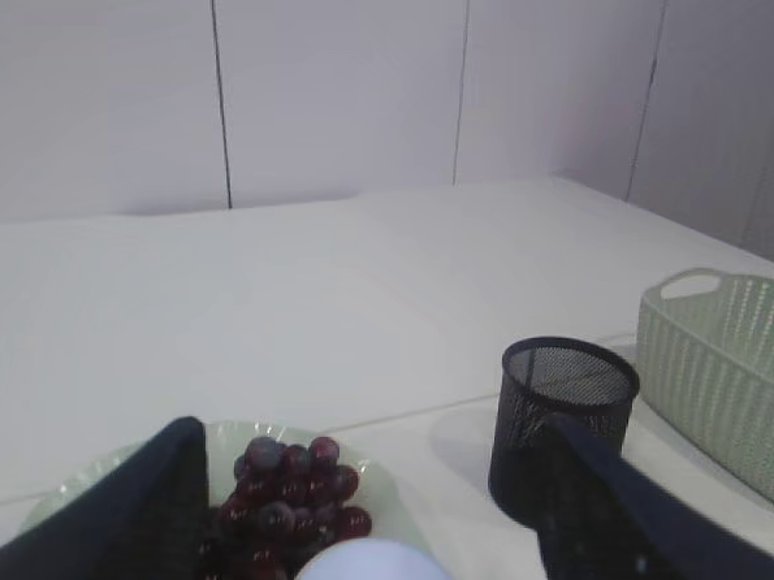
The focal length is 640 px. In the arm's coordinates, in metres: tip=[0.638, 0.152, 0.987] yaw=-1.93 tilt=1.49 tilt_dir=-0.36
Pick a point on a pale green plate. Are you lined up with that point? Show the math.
Pale green plate: pixel (229, 436)
Spot straight below the gripper: below the image
Offset right in the image ≈ -0.078 m
Offset up in the image ≈ 0.237 m
Image right, in the arm's axes = (cos(yaw), sin(yaw)) = (cos(-1.93), sin(-1.93)) = (-0.352, -0.936)
Image up, in the arm's axes = (-sin(yaw), cos(yaw)) = (0.936, -0.352)
Move = offset right × image right + offset up × image up = -0.078 × (-0.352, -0.936) + 0.237 × (0.936, -0.352) = (0.249, -0.010) m
New position = tip + move = (0.638, 0.152) + (0.249, -0.010) = (0.887, 0.142) m
Distance to move = √(0.249² + (-0.010)²) = 0.249 m
Lined up (within 0.02 m)? 0.249 ≥ 0.02, so no
